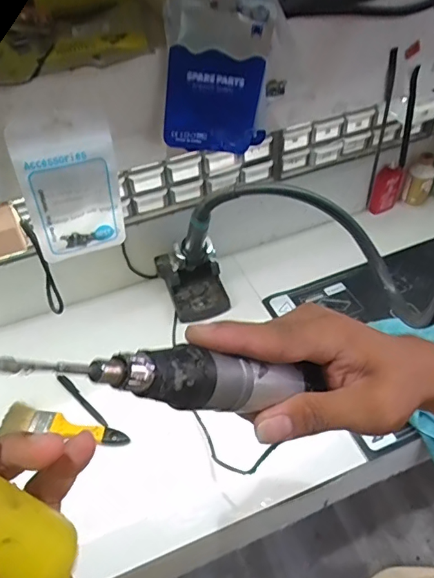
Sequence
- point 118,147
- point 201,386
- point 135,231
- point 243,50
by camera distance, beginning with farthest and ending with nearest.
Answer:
point 135,231 > point 118,147 > point 243,50 > point 201,386

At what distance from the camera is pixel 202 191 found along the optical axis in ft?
2.264

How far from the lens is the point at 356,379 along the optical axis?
268 millimetres

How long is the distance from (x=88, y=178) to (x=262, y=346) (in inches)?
9.53

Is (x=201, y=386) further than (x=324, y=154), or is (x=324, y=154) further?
(x=324, y=154)

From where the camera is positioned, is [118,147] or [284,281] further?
[284,281]

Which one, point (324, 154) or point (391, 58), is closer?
point (391, 58)

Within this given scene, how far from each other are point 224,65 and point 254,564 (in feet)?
4.207

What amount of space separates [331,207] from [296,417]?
40.5 centimetres

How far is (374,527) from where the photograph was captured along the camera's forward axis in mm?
1313

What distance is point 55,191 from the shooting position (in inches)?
15.50

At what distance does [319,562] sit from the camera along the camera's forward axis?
1.247m

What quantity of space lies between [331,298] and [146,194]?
40.4cm

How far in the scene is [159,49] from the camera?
1.172 ft

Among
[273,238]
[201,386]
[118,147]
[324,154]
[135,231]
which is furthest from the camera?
[273,238]

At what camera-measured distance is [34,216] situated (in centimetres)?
40.2

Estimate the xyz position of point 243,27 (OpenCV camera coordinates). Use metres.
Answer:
(0.019, -0.188, 0.343)

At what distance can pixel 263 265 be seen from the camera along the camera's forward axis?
103.1 centimetres

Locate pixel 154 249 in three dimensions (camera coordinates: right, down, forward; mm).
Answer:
(-112, -70, 853)

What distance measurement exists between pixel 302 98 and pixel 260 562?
4.035 ft

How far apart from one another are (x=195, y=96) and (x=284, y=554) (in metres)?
1.268

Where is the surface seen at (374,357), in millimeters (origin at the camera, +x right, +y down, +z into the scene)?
(88, 38, 265)

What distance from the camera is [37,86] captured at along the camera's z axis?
1.106ft
